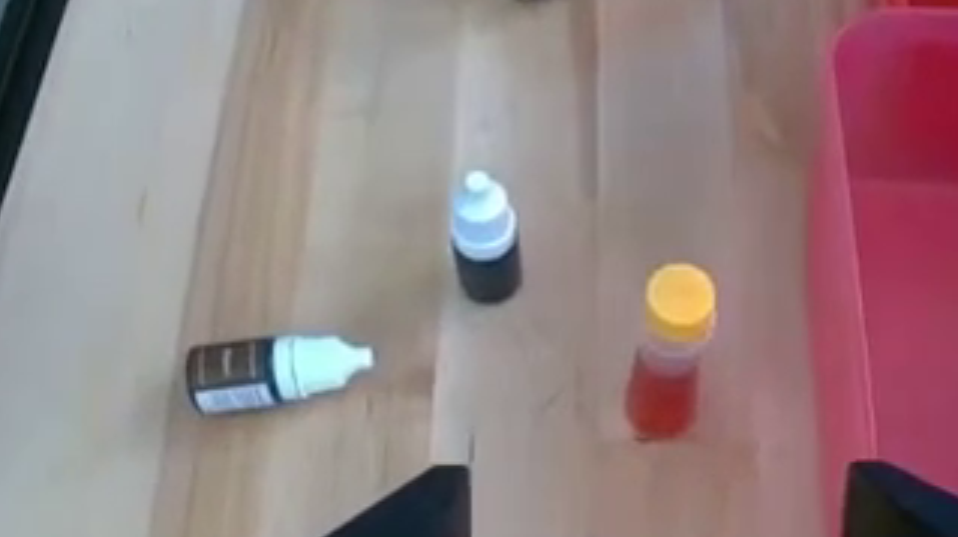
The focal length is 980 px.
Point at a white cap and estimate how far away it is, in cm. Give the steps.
Position in the image: (482, 205)
Endpoints: (483, 172), (483, 259)
Size in pixels = 259 - 172 = 87 px
Physical size ~ 2.3 cm
Depth = focal length * physical size / size in pixels = 980 * 2.3 / 87 = 25.9 cm
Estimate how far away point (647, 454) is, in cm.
26.9
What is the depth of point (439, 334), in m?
0.285
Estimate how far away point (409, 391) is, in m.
0.277
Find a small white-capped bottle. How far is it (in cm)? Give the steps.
Position in the image: (247, 373)
Endpoints: (187, 384), (374, 357)
Size in pixels = sqrt((374 - 187)**2 + (384 - 357)**2) = 189 px
Physical size ~ 4.9 cm
Depth = focal length * physical size / size in pixels = 980 * 4.9 / 189 = 25.4 cm
